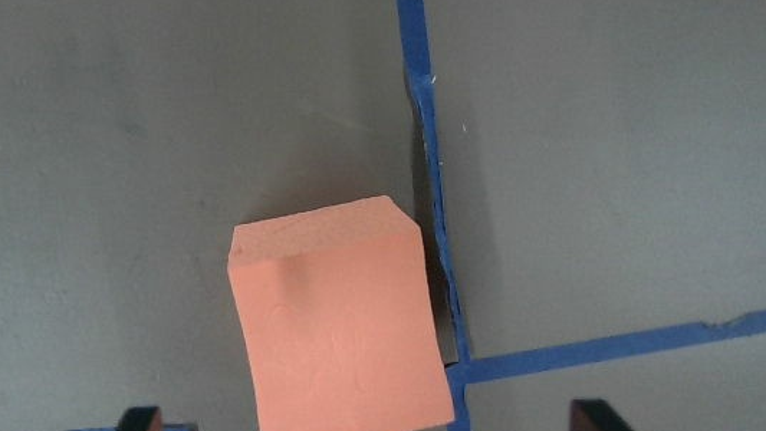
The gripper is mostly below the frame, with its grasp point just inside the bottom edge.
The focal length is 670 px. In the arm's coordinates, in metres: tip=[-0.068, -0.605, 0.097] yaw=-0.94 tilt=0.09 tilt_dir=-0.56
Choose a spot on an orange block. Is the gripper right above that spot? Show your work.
Orange block: at (329, 283)
Where the gripper would land: (342, 365)
Offset right in the picture ≈ -0.003 m
Offset up in the picture ≈ 0.025 m
Picture right, in the arm's axes = (cos(yaw), sin(yaw)) = (cos(-0.94), sin(-0.94)) = (0.590, -0.808)
Picture up, in the arm's axes = (-sin(yaw), cos(yaw)) = (0.808, 0.590)
Move = offset right * picture right + offset up * picture up = -0.003 * (0.590, -0.808) + 0.025 * (0.808, 0.590) = (0.018, 0.017) m
Goal = tip + move = (-0.068, -0.605) + (0.018, 0.017) = (-0.050, -0.588) m
Length of the move = sqrt(0.018^2 + 0.017^2) = 0.025 m
Lined up (within 0.02 m)? 0.025 >= 0.02, so no
